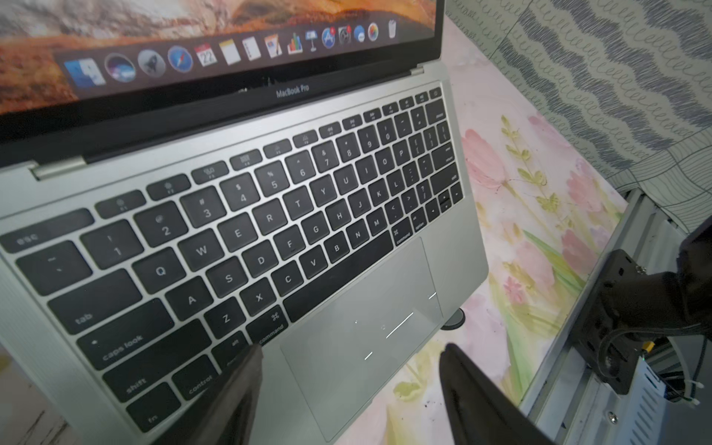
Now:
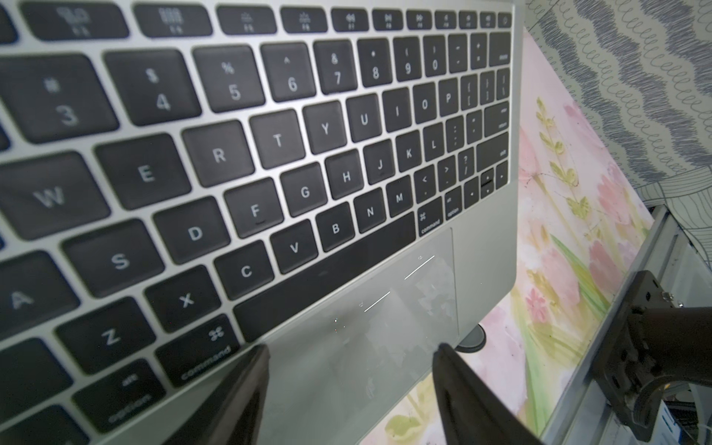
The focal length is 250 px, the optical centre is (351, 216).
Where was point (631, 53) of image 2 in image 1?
[579, 64]
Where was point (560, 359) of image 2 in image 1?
[539, 331]
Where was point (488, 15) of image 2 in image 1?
[421, 95]
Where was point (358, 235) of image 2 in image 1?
[351, 250]
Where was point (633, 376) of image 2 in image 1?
[607, 340]
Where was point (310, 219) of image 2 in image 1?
[320, 244]
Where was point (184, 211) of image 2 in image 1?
[255, 249]
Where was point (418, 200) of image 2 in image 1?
[391, 222]
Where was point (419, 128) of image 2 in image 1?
[383, 177]
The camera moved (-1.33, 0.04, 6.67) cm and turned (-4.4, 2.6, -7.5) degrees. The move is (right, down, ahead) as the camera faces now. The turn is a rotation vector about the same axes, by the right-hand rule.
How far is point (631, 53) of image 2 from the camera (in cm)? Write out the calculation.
Same point in image 1: (579, 64)
Lens distortion: small, but non-square pixels can throw off triangulation
Depth ≈ 41.3 cm
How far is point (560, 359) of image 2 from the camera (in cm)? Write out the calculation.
Same point in image 1: (539, 331)
Lens distortion: small, but non-square pixels can throw off triangulation
Depth ≈ 23.4 cm
